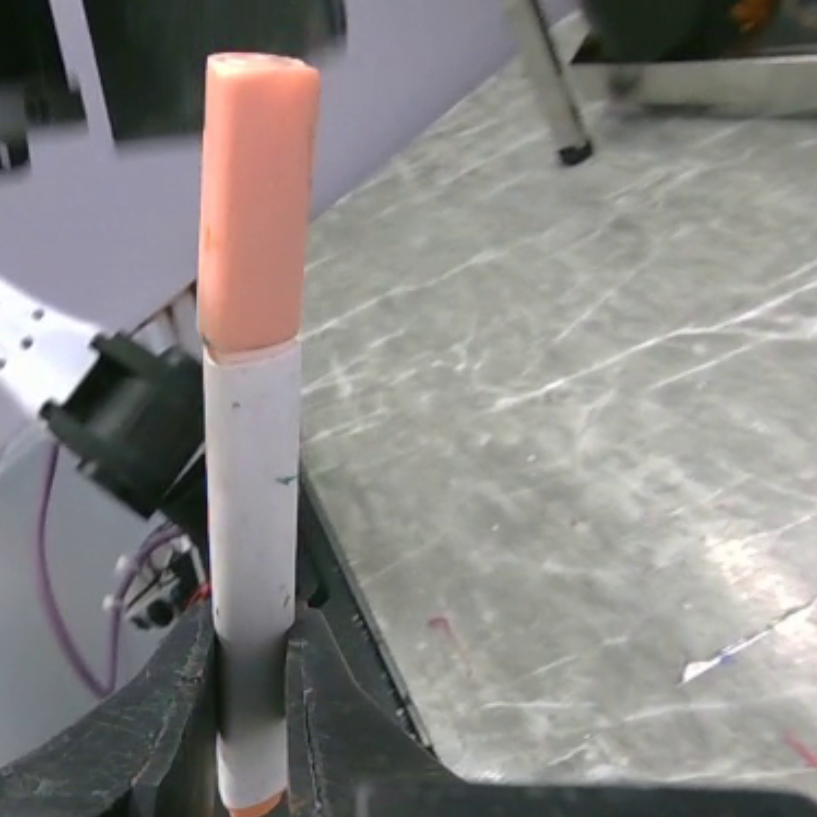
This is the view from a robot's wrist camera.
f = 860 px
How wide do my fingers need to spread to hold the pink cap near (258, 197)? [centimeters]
Around 1 centimeter
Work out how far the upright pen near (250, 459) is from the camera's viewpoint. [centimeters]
Around 11 centimeters
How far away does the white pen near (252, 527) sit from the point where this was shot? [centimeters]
Around 12 centimeters
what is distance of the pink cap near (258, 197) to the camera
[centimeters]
Around 9 centimeters
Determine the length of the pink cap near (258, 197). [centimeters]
Around 3 centimeters
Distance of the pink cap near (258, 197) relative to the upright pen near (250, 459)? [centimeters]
Around 3 centimeters
